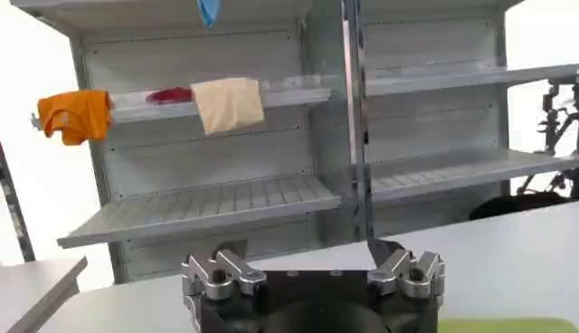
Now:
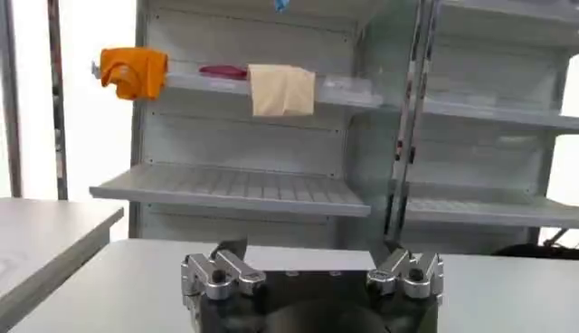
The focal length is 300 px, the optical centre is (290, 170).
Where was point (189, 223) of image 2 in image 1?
[173, 248]
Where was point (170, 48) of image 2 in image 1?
[115, 81]
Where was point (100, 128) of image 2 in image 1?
[63, 174]
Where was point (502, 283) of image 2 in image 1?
[452, 252]
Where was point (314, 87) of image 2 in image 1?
[259, 94]
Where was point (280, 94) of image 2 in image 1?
[227, 107]
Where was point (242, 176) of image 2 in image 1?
[213, 192]
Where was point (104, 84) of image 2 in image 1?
[48, 134]
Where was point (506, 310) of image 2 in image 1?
[452, 279]
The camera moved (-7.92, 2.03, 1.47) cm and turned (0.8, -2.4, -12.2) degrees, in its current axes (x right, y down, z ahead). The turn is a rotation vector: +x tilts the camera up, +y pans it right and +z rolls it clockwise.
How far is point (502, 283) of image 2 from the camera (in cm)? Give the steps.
Same point in image 1: (452, 252)
Lens distortion: small
Without the rotation = (452, 252) rotated by (-0.8, 2.4, 12.2) degrees = (447, 293)
Shift in x = 447 - 502 = -55 px
Pixels from centre = 447 - 290 = 157 px
Depth = (focal length · move right - pixels from centre · move ahead) / shift = (300 · (-7.92) - 157 · 1.47) / (-55) = (-2376 - 230.79) / (-55) = -2606.79 / (-55) = 47.4 cm
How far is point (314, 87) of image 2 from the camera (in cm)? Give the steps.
Same point in image 1: (259, 94)
Lens distortion: small
Without the rotation = (259, 94) rotated by (-0.8, 2.4, 12.2) degrees = (288, 95)
Shift in x = 288 - 314 = -26 px
Pixels from centre = 288 - 290 = -2 px
Depth = (focal length · move right - pixels from centre · move ahead) / shift = (300 · (-7.92) - (-2) · 1.47) / (-26) = (-2376 - (-2.94)) / (-26) = -2373.06 / (-26) = 91.3 cm
